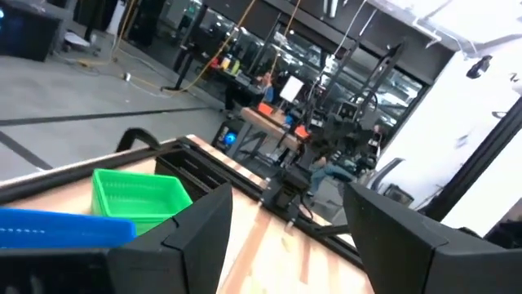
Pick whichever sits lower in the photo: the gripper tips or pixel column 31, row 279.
Pixel column 31, row 279
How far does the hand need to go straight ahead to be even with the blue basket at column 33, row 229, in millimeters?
165 millimeters
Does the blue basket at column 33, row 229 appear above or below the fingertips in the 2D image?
Below
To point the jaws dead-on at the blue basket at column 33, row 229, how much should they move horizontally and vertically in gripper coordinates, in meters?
Left by 0.287 meters; down by 0.141 meters
